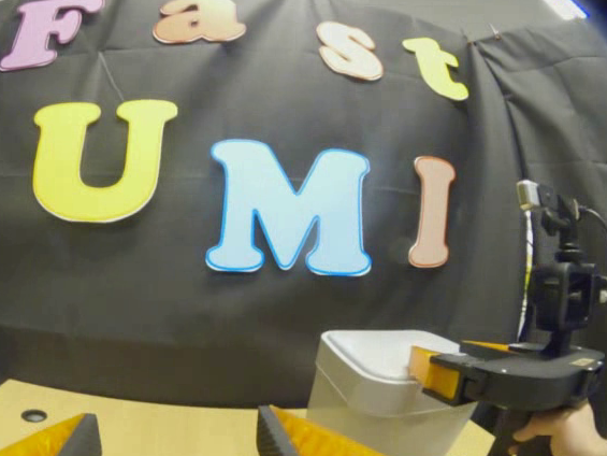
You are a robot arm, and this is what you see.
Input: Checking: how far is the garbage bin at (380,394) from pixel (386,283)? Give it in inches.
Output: Around 21.9 in.
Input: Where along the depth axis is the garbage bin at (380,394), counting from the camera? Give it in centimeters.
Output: It's 33.6 cm away.
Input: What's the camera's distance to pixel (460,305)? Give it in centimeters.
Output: About 97.0 cm.
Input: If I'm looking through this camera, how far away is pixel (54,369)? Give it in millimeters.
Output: The camera is 587 mm from pixel (54,369).
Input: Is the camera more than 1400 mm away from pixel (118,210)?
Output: nope
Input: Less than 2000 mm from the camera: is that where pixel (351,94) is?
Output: yep
